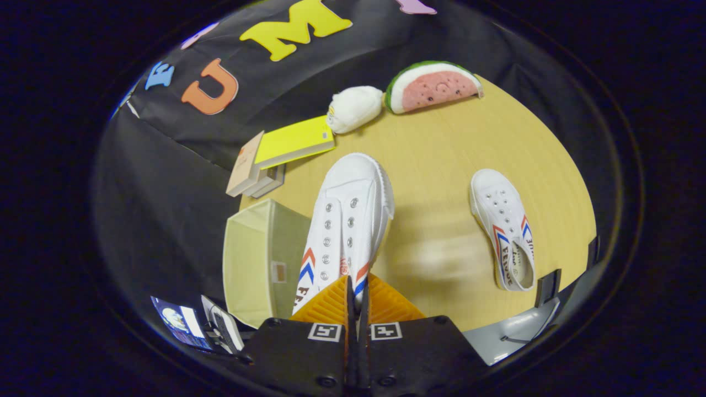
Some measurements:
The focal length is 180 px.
**Question:** Measure how far the surface at (x=358, y=95) and the white plush toy at (x=354, y=108) are from each other.
**Answer:** ~5.2 cm

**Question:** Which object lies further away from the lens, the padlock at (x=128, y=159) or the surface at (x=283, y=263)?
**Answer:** This image doesn't seem to have a padlock in it.

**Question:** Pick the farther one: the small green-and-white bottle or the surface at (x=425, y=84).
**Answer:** I can't find the small green-and-white bottle in this picture.

**Question:** In terms of depth, which comes first from the camera: the surface at (x=478, y=98) or the surface at (x=367, y=70)?
**Answer:** The surface at (x=478, y=98)

**Question:** the depth at the surface at (x=321, y=150)?
**Answer:** ~52.0 cm

**Question:** Where in the image do you see the watermelon-slice plush, and how far from the camera (in cm)?
**Answer:** (x=433, y=86), 33.2 cm

